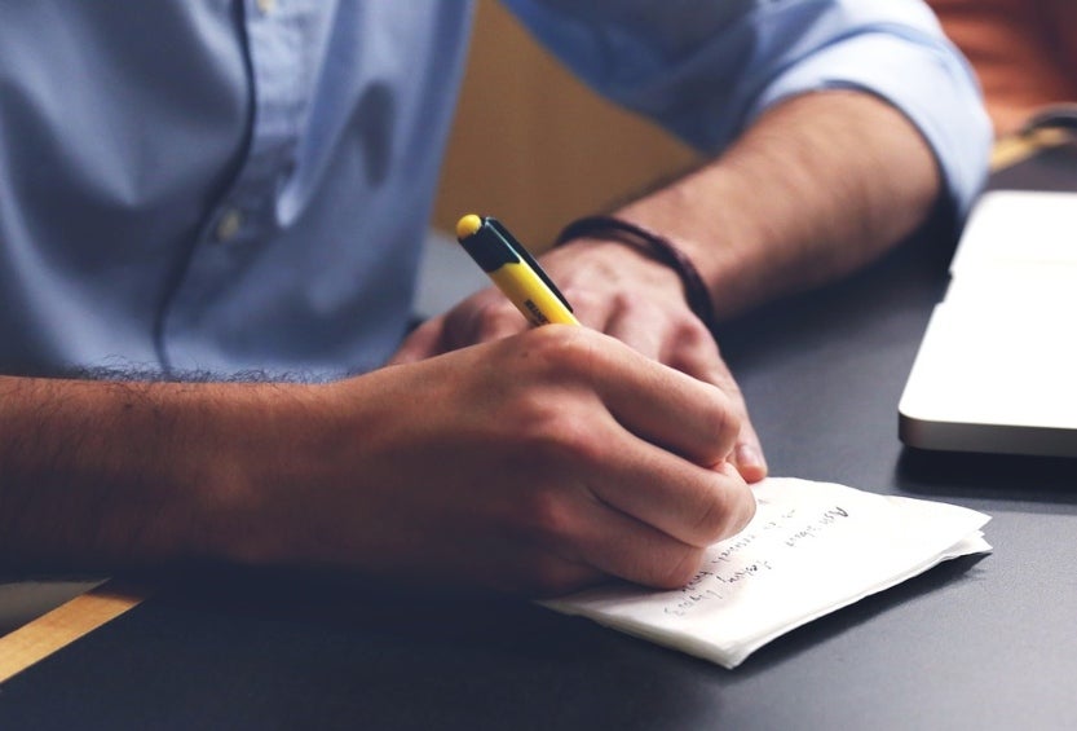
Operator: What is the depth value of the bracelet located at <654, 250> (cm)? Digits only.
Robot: 73.7
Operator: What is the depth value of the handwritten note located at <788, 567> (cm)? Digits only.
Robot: 54.7
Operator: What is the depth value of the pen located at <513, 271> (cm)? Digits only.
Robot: 56.9
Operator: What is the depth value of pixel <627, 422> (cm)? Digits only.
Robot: 54.5
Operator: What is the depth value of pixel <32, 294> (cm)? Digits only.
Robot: 74.9
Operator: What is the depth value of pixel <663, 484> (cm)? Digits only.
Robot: 53.6
